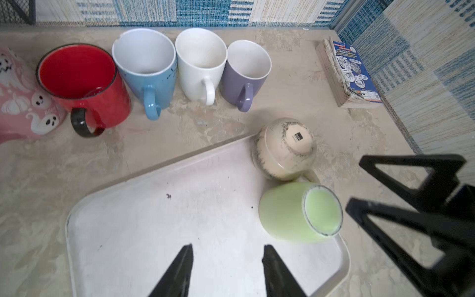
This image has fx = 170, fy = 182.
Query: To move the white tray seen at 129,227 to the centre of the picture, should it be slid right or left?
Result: right
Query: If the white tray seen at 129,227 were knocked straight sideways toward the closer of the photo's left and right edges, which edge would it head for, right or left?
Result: left
